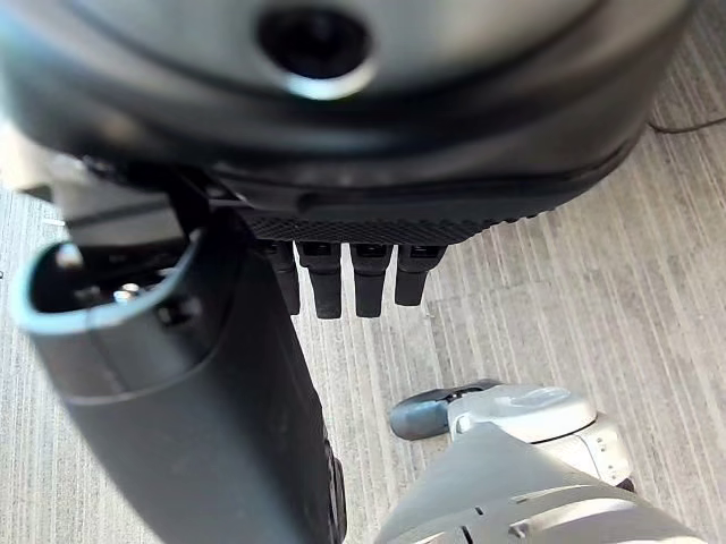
The distance between the camera and point (255, 371) comes out to 6.8 cm.
Checking point (414, 202) against point (697, 176), the one with less depth is point (414, 202).
The camera is separated from point (667, 494) by 54.6 cm.
